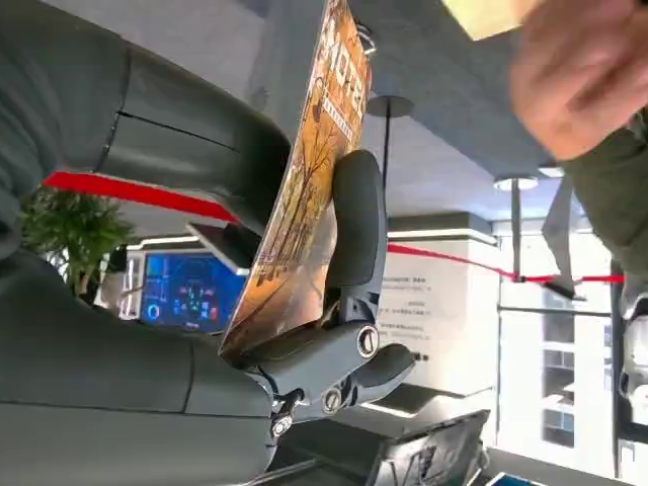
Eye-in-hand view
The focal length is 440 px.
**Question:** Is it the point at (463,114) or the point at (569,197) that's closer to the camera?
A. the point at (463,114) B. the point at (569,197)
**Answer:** A. the point at (463,114)

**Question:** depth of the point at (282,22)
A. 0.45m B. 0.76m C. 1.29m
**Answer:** C. 1.29m

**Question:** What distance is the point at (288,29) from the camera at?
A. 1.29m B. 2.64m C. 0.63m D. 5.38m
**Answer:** A. 1.29m

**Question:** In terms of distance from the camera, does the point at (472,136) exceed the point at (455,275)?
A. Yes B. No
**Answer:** B. No

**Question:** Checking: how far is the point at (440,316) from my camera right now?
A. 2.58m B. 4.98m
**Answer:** B. 4.98m

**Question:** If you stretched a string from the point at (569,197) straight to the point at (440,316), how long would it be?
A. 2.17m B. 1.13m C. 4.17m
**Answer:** A. 2.17m

